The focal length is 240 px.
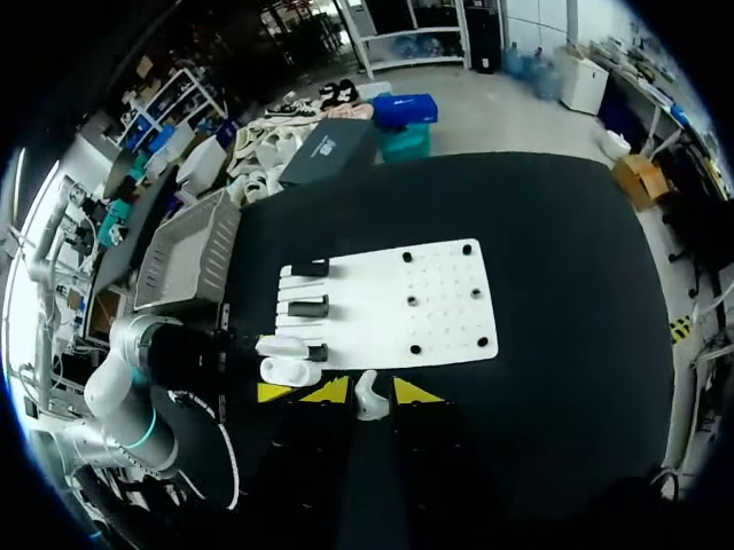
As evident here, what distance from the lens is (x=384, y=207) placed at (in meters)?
0.366

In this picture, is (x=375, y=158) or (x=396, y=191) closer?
(x=396, y=191)

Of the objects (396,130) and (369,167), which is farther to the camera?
(396,130)

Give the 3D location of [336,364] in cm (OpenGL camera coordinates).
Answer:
(-4.5, -9.9, -29.7)

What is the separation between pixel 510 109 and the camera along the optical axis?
4.571 feet

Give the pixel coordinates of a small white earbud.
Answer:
[368, 397]

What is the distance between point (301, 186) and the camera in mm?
443

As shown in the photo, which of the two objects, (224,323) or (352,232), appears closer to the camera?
(224,323)

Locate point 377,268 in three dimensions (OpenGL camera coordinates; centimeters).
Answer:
(0.8, 2.6, -32.6)

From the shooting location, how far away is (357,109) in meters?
0.809

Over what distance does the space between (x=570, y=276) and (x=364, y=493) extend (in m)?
0.407

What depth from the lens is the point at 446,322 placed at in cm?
27.9

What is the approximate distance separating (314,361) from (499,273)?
0.874 feet

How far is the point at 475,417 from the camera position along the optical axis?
9.38 inches

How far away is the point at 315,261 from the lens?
0.332 m

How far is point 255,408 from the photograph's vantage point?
311mm

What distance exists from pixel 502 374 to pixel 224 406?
320 millimetres

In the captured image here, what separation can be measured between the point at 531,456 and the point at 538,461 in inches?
0.61
